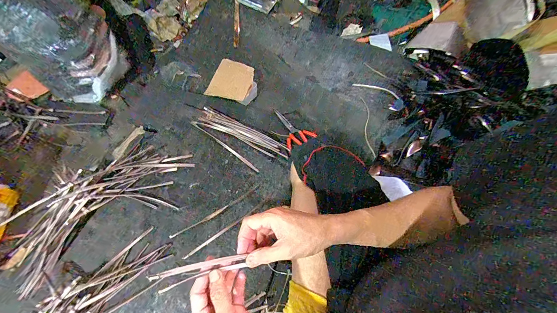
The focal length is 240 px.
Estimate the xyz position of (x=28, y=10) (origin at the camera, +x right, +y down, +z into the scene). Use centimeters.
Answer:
(-68.0, -39.8, 66.7)

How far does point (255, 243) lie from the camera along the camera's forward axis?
0.371 meters

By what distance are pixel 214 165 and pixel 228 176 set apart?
1.81 inches

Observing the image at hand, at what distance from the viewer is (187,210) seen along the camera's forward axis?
57.7 cm

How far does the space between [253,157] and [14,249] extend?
57.5 cm

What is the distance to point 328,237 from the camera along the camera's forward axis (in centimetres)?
33.5

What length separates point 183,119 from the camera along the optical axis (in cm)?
68.8

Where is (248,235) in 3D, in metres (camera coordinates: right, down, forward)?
(-0.045, 0.116, 0.358)

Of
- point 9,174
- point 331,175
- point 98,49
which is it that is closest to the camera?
point 331,175

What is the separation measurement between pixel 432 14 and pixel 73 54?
1135mm

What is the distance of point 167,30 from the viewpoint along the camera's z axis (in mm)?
870

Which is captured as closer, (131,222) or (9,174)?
(131,222)

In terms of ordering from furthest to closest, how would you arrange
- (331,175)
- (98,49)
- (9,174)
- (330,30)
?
(330,30) > (98,49) > (9,174) > (331,175)

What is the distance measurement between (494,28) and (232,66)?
881 millimetres

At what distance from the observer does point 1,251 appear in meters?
0.548

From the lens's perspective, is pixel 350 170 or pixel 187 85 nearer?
pixel 350 170

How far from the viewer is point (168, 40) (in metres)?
0.879

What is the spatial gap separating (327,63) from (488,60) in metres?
0.495

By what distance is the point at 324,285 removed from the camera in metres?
0.451

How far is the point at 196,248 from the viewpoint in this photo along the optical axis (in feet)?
1.768

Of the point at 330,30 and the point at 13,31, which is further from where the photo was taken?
the point at 330,30

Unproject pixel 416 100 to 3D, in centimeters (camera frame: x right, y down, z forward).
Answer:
(41.3, -16.7, 73.1)

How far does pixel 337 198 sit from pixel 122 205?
0.487m
